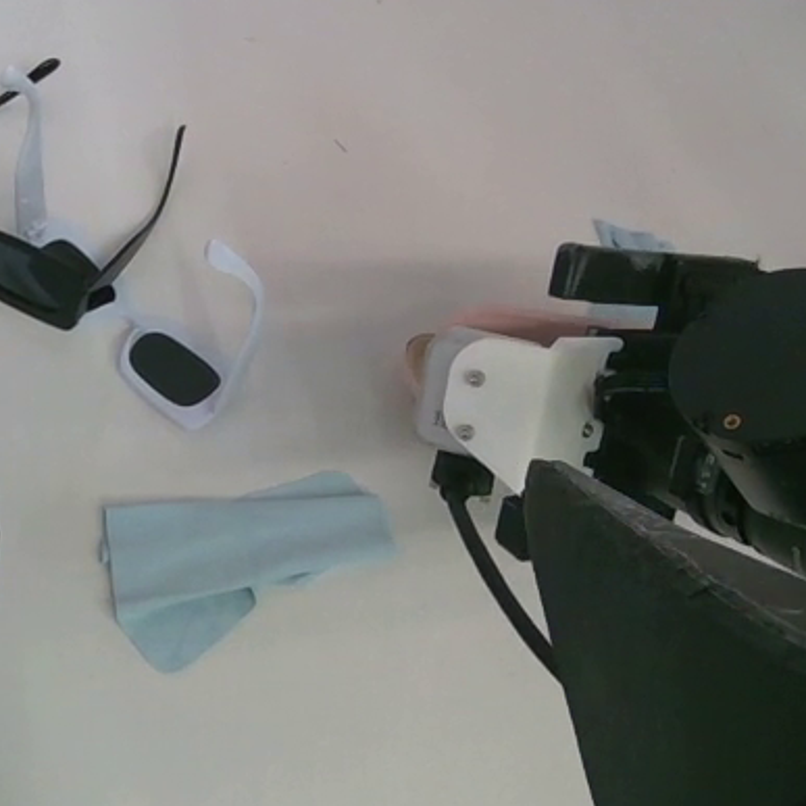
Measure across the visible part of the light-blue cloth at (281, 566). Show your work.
Real span ≈ 13.9 cm
Endpoints: (113, 593), (394, 548)
Apparent span = sqrt((394 - 113)^2 + (593 - 548)^2) = 285 px
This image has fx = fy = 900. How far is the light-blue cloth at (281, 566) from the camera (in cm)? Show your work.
Distance = focal length * real span / apparent span = 900 * 13.9 / 285 = 43.9 cm
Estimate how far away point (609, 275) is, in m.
0.341
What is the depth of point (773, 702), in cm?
7.7
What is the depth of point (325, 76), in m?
0.618
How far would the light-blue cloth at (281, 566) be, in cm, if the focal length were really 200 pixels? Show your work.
Distance = focal length * real span / apparent span = 200 * 13.9 / 285 = 9.8 cm
